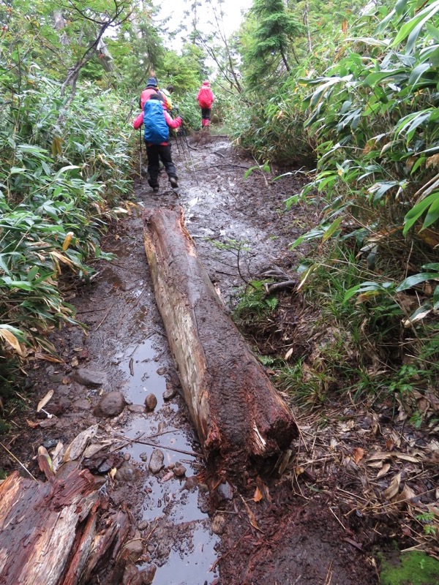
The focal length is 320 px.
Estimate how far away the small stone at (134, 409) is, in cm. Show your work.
Edge pixels: (126, 408), (145, 408)
Real span ≈ 15.5 cm
Span in pixels = 145 - 126 = 19 px
Depth = focal length × real span / span in pixels = 320 × 15.5 / 19 = 261.1 cm
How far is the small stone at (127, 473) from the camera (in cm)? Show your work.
Edge pixels: (115, 474), (140, 474)
Real span ≈ 16.9 cm
Span in pixels = 140 - 115 = 25 px
Depth = focal length × real span / span in pixels = 320 × 16.9 / 25 = 216.3 cm
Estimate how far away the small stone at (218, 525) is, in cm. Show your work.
Edge pixels: (218, 513), (218, 535)
Real span ≈ 12.9 cm
Span in pixels = 535 - 513 = 22 px
Depth = focal length × real span / span in pixels = 320 × 12.9 / 22 = 187.6 cm
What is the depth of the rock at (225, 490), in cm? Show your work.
Edge pixels: (226, 481), (226, 500)
Real span ≈ 11.2 cm
Span in pixels = 500 - 481 = 19 px
Depth = focal length × real span / span in pixels = 320 × 11.2 / 19 = 188.6 cm
